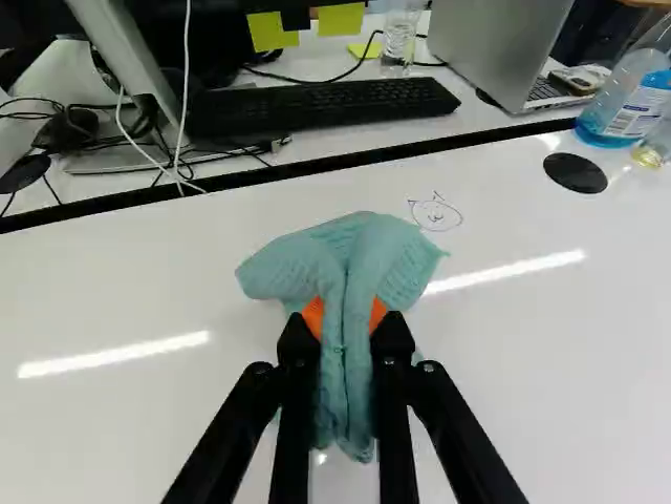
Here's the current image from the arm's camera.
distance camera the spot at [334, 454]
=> Approx. 197 mm
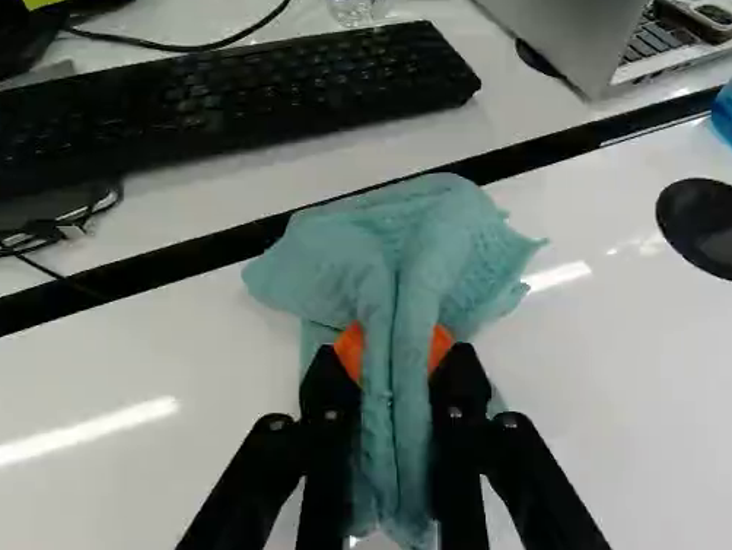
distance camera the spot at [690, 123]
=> Approx. 276 mm
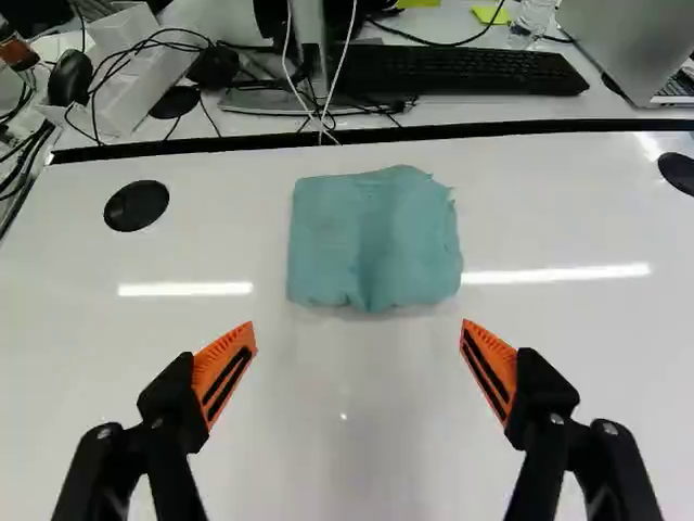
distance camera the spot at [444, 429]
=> Approx. 249 mm
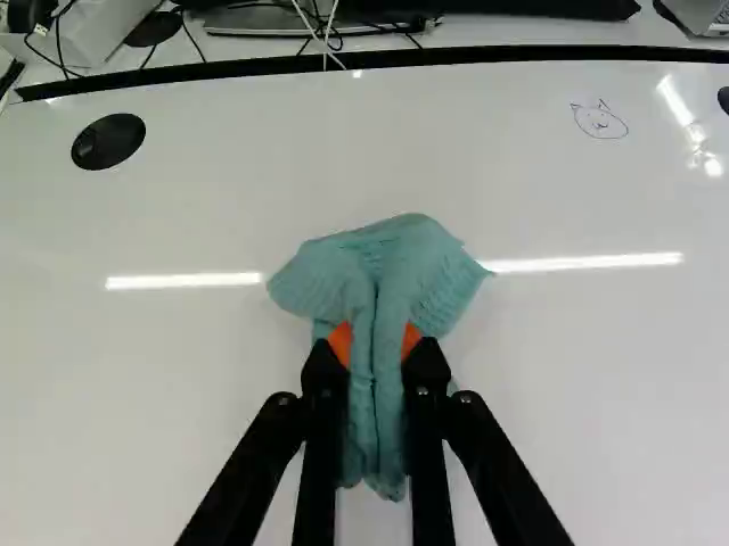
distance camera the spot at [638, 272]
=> Approx. 255 mm
